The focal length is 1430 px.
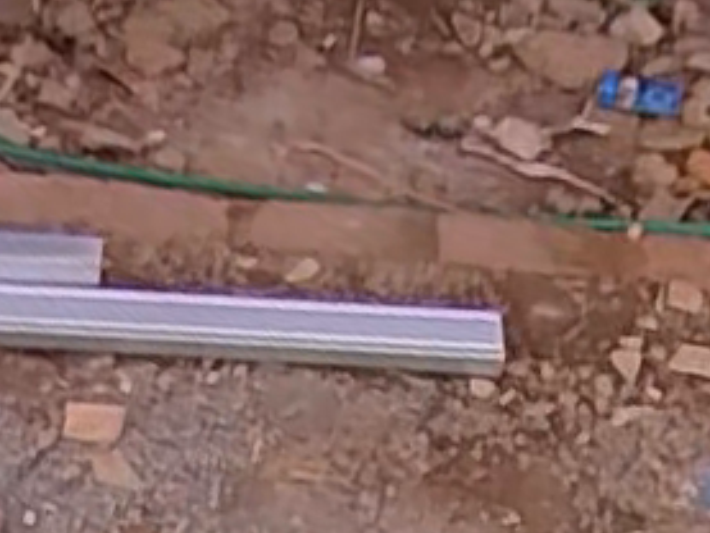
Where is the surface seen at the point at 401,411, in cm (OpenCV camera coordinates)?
(5.1, 16.1, 159.6)

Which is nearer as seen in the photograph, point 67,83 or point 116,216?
point 116,216

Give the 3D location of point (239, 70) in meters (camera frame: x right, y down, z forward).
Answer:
(-0.159, -0.268, 1.971)

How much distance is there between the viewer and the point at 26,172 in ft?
5.62

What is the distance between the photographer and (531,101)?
2.15 m

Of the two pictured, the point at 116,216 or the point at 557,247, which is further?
the point at 557,247

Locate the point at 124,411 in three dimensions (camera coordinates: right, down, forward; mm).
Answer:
(-245, 154, 1502)

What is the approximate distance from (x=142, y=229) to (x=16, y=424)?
0.29m

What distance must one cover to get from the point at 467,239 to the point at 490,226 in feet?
0.20

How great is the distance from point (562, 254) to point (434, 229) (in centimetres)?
16.9

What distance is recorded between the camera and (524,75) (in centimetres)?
217.7

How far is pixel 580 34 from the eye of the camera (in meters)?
2.23

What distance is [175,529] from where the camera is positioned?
1.41 meters

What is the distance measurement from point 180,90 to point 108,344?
522mm

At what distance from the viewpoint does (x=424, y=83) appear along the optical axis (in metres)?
2.11

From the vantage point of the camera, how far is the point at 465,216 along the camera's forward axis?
5.978 feet

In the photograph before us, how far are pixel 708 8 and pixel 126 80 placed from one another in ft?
3.22

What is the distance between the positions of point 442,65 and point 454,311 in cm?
60.1

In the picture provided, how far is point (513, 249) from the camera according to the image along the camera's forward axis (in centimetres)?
179.9

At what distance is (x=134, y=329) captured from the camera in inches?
61.29
